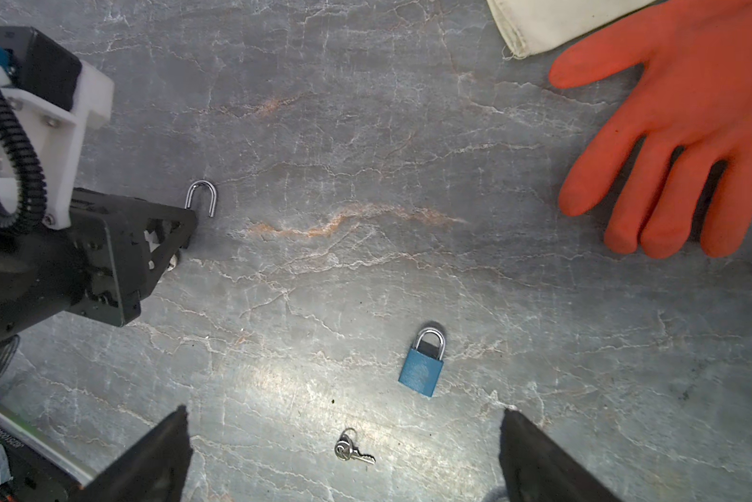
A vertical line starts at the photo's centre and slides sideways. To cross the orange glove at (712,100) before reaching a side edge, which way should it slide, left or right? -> right
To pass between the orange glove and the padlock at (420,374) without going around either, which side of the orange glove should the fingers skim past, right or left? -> left
